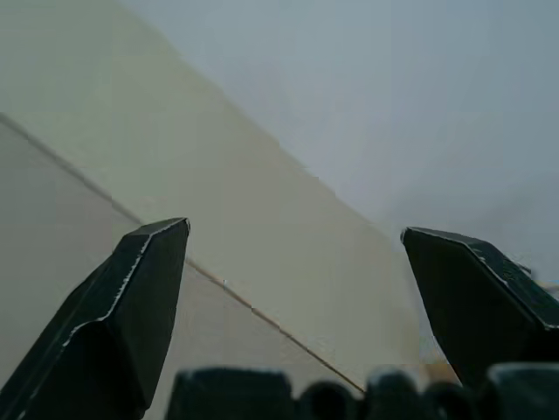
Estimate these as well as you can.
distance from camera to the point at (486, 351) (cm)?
6.6 cm

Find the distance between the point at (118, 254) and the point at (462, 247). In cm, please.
7.1 cm

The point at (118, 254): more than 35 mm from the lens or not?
yes

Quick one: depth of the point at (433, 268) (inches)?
3.3 in

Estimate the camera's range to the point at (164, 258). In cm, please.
8.0 cm

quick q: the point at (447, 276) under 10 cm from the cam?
yes

